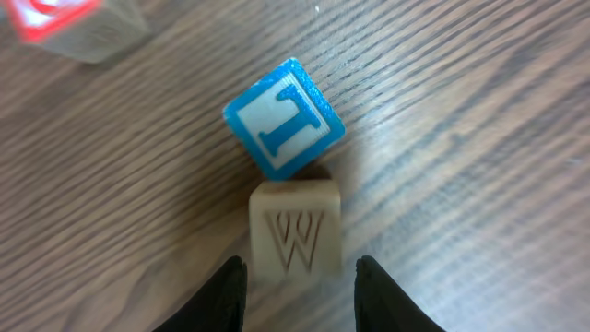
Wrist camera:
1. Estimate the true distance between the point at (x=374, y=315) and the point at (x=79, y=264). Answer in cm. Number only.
13.9
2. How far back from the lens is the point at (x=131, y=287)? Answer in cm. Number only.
13.9
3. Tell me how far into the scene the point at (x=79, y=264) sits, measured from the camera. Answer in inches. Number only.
5.5
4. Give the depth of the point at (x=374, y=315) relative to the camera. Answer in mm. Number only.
72
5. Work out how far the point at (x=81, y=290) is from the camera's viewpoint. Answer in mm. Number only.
141
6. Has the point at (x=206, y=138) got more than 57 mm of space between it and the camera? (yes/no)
yes
